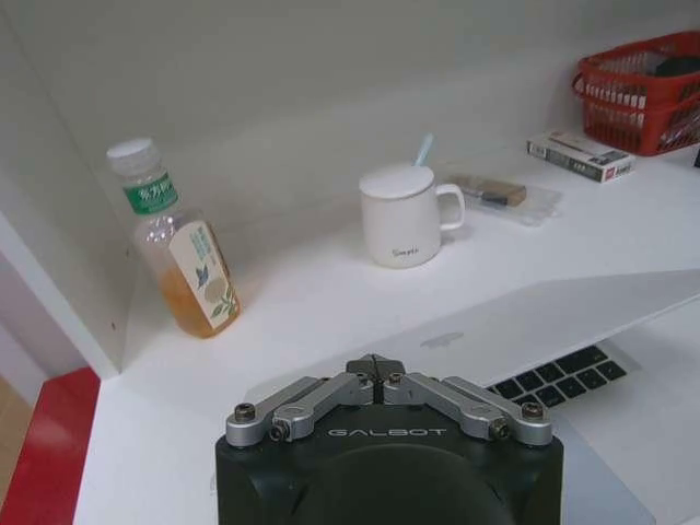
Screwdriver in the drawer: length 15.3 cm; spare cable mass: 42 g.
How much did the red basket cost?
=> Can't tell from the photo.
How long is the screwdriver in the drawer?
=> The screwdriver in the drawer is 15.3 cm long.
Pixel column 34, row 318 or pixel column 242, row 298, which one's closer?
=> pixel column 242, row 298
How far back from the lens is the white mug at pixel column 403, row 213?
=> 43.9 centimeters
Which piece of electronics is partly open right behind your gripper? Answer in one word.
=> Laptop
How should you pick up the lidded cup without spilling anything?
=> Keep it upright and move slowly.
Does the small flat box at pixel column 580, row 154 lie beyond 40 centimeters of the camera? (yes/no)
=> yes
